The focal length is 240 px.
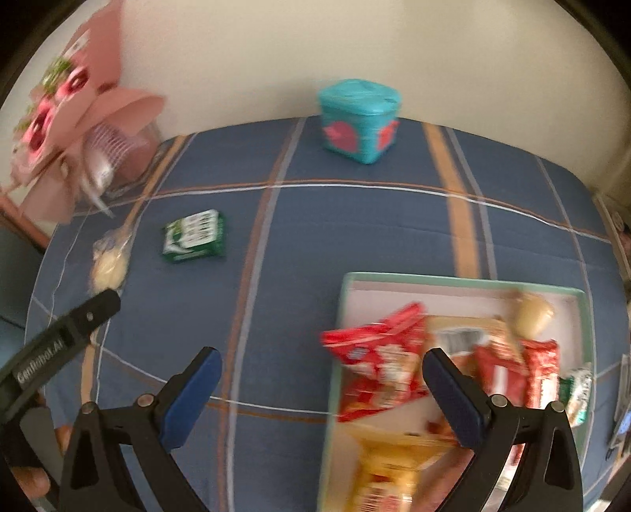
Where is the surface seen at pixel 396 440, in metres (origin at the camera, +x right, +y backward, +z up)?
(0.053, -0.134, -0.112)

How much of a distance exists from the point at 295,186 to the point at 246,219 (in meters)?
0.065

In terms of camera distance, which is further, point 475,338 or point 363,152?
point 363,152

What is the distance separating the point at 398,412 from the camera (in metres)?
0.162

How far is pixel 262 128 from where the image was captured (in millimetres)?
320

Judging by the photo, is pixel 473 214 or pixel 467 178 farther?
pixel 467 178

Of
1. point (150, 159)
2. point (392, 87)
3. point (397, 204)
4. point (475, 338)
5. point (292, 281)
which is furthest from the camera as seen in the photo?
point (150, 159)

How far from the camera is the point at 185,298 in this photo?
0.716ft

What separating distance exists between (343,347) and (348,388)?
0.037m

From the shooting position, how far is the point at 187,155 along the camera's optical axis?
1.030 ft

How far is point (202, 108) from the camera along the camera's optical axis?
302 mm

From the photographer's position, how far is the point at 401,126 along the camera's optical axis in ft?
0.984

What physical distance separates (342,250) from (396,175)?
12.1 cm

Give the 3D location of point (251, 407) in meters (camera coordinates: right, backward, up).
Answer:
(-0.057, -0.176, -0.108)

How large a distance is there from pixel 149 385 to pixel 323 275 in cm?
21.2

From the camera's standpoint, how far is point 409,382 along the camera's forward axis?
0.137m

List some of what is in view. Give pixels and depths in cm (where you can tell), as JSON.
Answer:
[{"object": "red packet", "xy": [379, 362], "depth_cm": 13.9}, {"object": "jelly cup", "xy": [532, 315]}, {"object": "green-rimmed tray", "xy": [454, 280], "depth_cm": 17.7}, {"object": "yellow packet", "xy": [394, 465], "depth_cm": 11.2}, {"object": "bun", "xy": [109, 260]}, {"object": "green packet", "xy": [195, 236], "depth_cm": 21.7}]

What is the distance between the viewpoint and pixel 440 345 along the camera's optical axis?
0.141 metres
